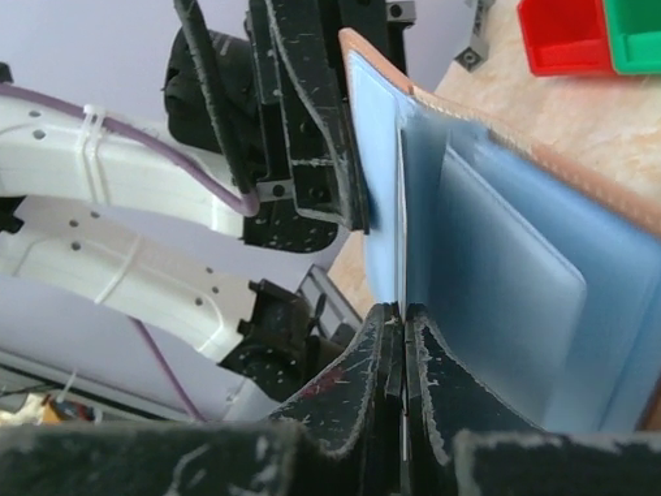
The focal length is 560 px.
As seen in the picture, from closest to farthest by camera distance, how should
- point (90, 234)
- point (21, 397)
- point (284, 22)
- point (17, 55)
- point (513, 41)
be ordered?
1. point (284, 22)
2. point (90, 234)
3. point (513, 41)
4. point (17, 55)
5. point (21, 397)

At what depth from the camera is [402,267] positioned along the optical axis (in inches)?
6.27

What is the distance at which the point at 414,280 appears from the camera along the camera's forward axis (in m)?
0.16

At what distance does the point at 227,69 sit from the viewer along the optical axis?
13.00 inches

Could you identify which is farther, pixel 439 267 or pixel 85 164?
pixel 85 164

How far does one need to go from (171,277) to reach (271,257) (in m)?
0.37

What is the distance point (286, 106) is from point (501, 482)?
0.770 ft

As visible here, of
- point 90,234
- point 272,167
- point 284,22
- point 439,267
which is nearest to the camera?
point 439,267

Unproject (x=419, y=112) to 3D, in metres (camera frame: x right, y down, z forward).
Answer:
(0.023, -0.035, 0.144)

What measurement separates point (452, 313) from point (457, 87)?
0.63 metres

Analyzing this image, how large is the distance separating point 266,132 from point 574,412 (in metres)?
0.20

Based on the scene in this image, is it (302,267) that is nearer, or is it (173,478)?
(173,478)

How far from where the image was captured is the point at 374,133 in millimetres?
180

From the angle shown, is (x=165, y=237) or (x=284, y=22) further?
(x=165, y=237)

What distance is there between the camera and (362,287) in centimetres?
69.6

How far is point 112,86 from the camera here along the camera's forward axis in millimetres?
739

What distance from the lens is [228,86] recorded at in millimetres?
332

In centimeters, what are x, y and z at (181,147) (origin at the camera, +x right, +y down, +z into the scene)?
(-9.4, -6.5, 38.0)

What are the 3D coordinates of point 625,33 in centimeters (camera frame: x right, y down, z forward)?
(22.1, -16.2, 39.0)

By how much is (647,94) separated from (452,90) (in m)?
0.35

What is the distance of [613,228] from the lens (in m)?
0.10

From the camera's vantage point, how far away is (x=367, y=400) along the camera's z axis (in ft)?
0.28
